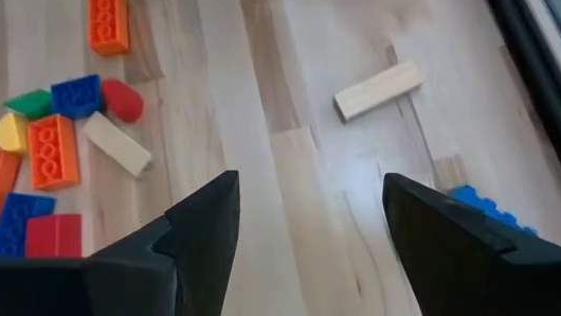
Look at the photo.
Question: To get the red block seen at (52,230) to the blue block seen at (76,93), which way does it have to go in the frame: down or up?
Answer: Up

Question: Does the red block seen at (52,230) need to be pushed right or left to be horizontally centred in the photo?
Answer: Right

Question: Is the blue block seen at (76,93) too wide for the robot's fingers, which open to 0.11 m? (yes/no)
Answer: No

